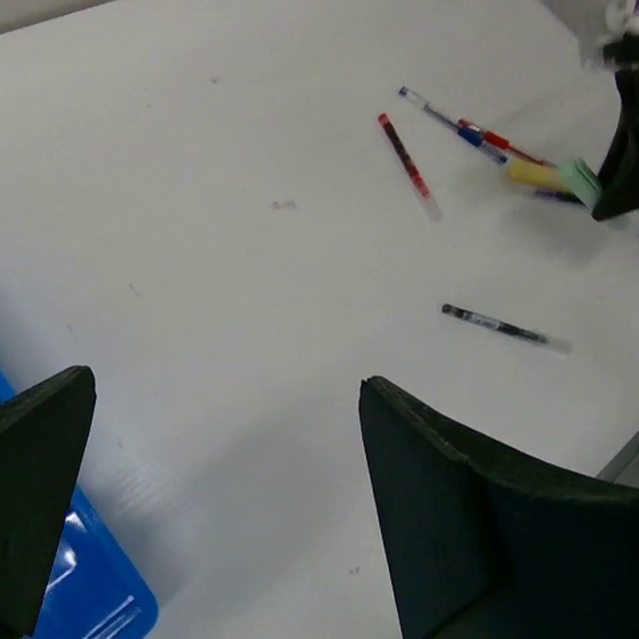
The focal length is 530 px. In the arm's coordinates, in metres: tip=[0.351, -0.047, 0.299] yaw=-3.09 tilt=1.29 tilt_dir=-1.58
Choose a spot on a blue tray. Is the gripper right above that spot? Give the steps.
Blue tray: at (99, 598)
Where the gripper would land: (169, 486)
Gap right in the image ≈ -0.045 m
Gap up in the image ≈ -0.079 m
Image right, in the arm's axes = (cos(yaw), sin(yaw)) = (cos(-3.09), sin(-3.09)) = (-0.999, -0.052)
Image up, in the arm's axes = (-sin(yaw), cos(yaw)) = (0.052, -0.999)
Move = gap right · image right + gap up · image up = -0.045 · (-0.999, -0.052) + (-0.079) · (0.052, -0.999) = (0.041, 0.081) m
Goal = tip + move = (0.351, -0.047) + (0.041, 0.081) = (0.392, 0.034) m
Distance to move = √(0.041² + 0.081²) = 0.091 m
Lined up (within 0.02 m)? 0.091 ≥ 0.02, so no
